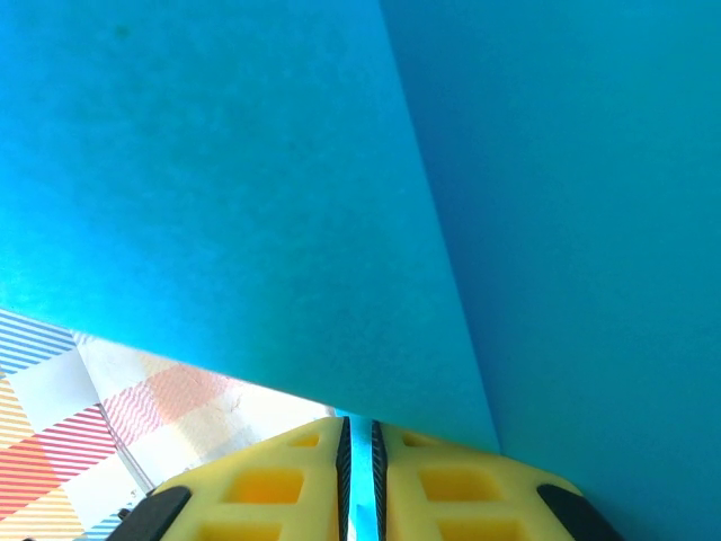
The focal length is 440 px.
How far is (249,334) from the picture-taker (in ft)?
0.203

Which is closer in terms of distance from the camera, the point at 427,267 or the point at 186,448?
the point at 427,267

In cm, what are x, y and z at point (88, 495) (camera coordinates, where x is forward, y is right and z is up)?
(62.0, -37.8, -31.6)

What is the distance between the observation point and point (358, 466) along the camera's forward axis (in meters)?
0.096

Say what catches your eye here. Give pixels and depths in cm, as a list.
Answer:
- teal paper (282, 169): 5.5 cm

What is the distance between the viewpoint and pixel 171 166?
2.08 inches

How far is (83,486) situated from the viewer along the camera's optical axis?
614 mm

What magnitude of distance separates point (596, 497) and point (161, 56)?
8.0 cm

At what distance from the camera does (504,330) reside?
0.200 feet

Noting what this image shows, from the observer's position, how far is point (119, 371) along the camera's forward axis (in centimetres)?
34.6

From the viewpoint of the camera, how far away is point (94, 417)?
611mm

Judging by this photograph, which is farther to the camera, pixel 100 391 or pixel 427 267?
pixel 100 391

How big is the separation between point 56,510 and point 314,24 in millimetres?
763

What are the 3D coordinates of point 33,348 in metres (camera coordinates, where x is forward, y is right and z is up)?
(0.553, -0.406, -0.097)

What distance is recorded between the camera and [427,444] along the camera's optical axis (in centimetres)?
7.6

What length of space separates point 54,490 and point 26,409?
0.125 m

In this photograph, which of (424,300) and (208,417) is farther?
(208,417)
